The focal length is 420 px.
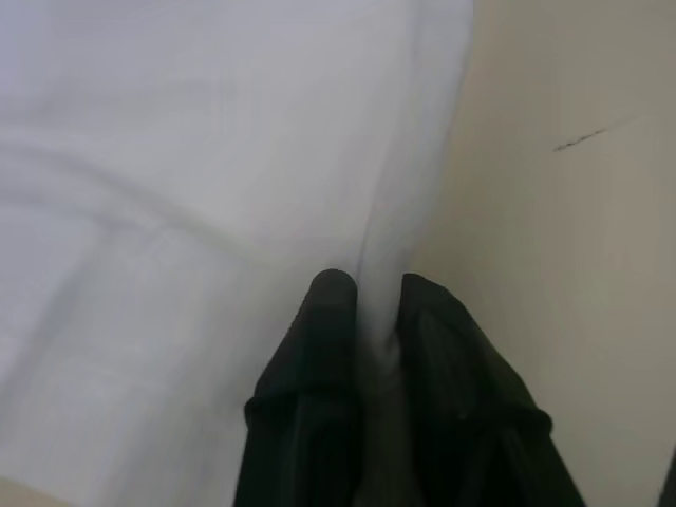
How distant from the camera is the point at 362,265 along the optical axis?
91mm

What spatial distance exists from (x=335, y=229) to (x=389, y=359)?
38 millimetres

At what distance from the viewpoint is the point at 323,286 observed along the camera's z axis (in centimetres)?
7.6

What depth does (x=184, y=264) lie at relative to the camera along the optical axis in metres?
0.11

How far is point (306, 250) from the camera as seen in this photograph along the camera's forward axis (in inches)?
4.11

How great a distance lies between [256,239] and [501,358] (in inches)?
2.59

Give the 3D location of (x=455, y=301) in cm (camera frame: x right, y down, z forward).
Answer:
(2.2, 0.9, 7.8)

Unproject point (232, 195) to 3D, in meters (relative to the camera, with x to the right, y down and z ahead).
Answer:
(-0.028, -0.016, 0.114)

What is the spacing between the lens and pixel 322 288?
7.5cm

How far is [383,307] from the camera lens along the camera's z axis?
82 millimetres

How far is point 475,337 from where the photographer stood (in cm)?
7.0

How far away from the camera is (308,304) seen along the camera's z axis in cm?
7.3

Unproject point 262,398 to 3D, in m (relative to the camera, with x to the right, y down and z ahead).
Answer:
(-0.012, 0.022, 0.065)

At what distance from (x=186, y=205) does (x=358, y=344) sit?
0.07 metres

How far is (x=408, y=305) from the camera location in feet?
0.25
